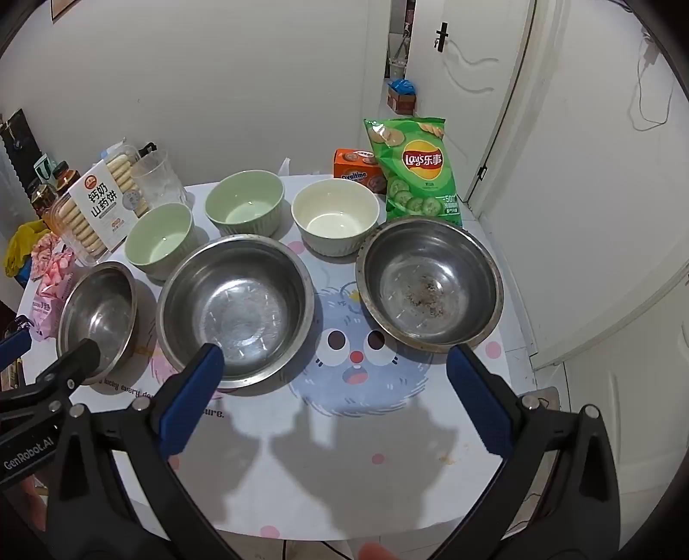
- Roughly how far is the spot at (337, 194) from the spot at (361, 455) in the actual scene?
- 0.341 meters
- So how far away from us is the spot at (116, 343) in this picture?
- 0.276 meters
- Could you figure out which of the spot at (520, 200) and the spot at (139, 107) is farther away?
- the spot at (520, 200)
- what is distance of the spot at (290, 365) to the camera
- 0.282 meters
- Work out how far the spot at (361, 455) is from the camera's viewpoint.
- 0.227 meters
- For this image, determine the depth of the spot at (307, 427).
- 0.244 meters
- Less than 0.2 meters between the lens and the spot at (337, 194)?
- no
